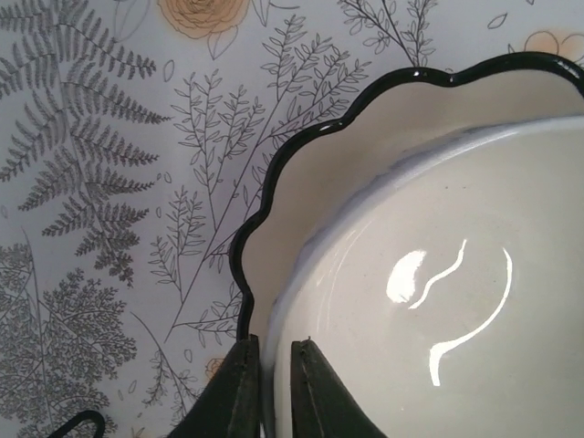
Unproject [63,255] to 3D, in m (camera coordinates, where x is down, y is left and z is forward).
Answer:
(0.019, 0.116, 0.192)

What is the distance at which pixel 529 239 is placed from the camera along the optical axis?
122mm

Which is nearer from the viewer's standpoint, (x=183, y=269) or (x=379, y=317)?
(x=379, y=317)

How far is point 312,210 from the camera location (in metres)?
0.123

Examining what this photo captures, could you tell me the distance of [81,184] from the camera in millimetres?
183

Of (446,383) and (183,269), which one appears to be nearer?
(446,383)

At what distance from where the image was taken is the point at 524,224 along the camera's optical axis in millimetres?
120

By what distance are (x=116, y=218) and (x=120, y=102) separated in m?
0.054

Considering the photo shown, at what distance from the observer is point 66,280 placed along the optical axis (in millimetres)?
194

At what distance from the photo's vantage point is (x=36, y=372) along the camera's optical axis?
8.21 inches

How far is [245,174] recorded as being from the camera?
0.554 feet

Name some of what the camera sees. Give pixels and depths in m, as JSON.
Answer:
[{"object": "scallop-edged ceramic bowl", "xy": [463, 274], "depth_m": 0.131}]

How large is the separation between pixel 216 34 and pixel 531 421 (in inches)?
7.11

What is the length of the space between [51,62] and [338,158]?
14.8 cm

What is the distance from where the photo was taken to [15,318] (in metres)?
0.204

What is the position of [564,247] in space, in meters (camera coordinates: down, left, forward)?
(0.009, -0.081, 0.122)

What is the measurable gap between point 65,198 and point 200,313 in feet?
0.286

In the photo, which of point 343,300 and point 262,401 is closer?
point 262,401
